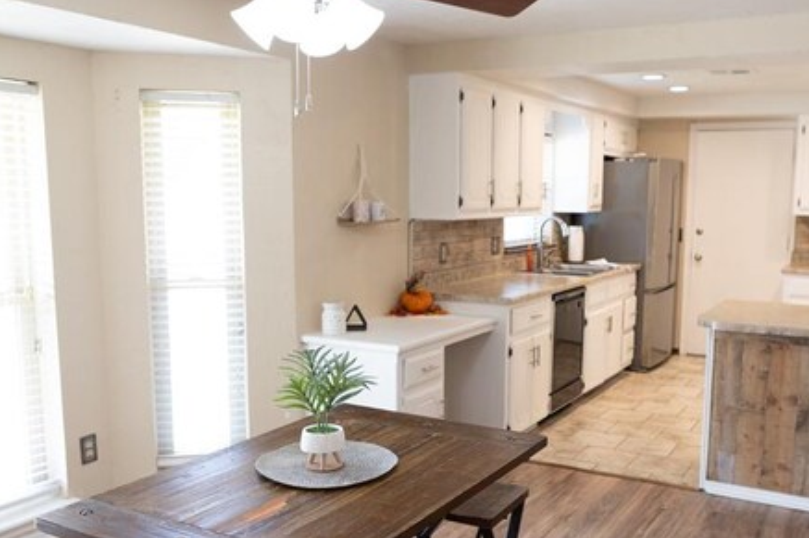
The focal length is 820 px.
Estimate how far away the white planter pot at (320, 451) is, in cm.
227.7
